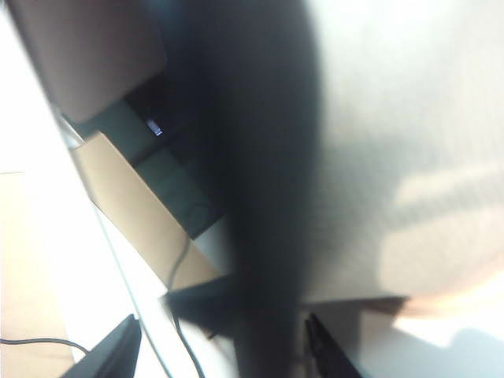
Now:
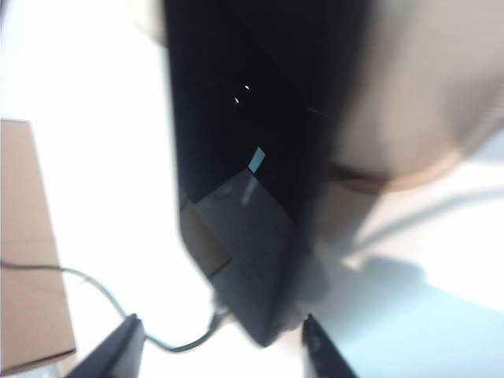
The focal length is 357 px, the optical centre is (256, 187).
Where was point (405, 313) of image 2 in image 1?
out of view
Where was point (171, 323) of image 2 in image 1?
out of view
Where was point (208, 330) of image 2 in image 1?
out of view
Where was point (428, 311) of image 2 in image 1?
out of view
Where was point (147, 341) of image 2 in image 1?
out of view
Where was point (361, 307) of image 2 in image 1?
out of view
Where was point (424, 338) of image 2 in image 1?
out of view
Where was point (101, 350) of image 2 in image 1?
on the gripper
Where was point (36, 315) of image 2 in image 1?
out of view
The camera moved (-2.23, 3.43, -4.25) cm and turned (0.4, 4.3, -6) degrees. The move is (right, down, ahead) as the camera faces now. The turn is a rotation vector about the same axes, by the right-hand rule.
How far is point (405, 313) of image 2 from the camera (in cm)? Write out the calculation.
Match in image 1: out of view, so can't triangulate
Depth by eye ≈ 13.3 cm
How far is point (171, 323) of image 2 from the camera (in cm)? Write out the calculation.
Match in image 1: out of view, so can't triangulate
Depth by eye ≈ 24.6 cm
